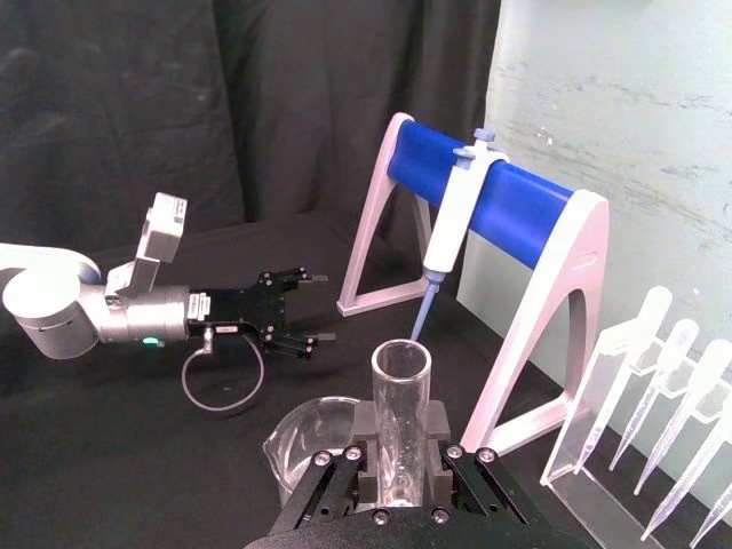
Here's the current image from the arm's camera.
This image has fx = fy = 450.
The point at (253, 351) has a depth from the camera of 22.5 inches.
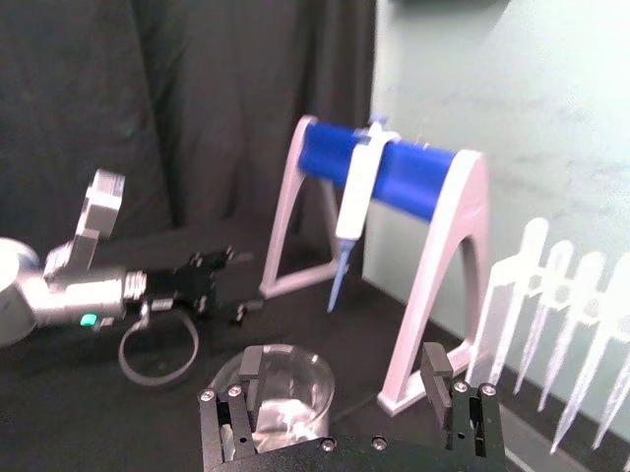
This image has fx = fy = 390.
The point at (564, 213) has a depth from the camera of 25.6 inches.
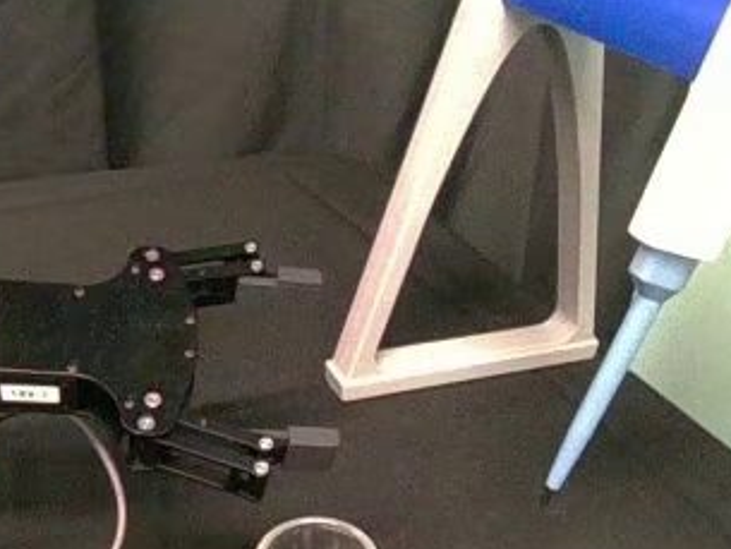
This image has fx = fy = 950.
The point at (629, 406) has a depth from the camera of 20.9 inches.
